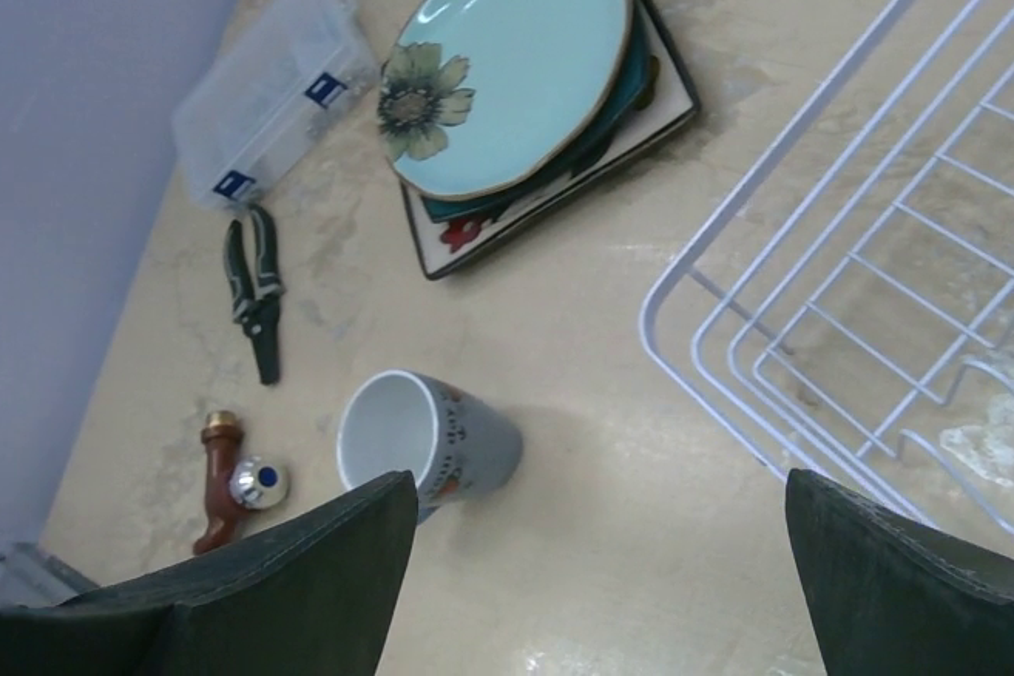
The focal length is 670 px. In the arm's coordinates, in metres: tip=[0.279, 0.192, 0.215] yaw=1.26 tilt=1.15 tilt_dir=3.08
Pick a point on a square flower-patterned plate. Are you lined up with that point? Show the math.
Square flower-patterned plate: pixel (456, 243)
Spot straight below the gripper: (807, 519)
Offset right in the image ≈ -0.205 m
Offset up in the image ≈ 0.181 m
Image right, in the arm's axes = (cos(yaw), sin(yaw)) = (cos(1.26), sin(1.26)) = (0.306, 0.952)
Image up, in the arm's axes = (-sin(yaw), cos(yaw)) = (-0.952, 0.306)
Move = offset right * image right + offset up * image up = -0.205 * (0.306, 0.952) + 0.181 * (-0.952, 0.306) = (-0.235, -0.140) m
New position = tip + move = (0.279, 0.192) + (-0.235, -0.140) = (0.044, 0.052) m
Distance to move = sqrt((-0.235)^2 + (-0.140)^2) = 0.274 m
Lined up (within 0.02 m)? 0.274 >= 0.02, so no
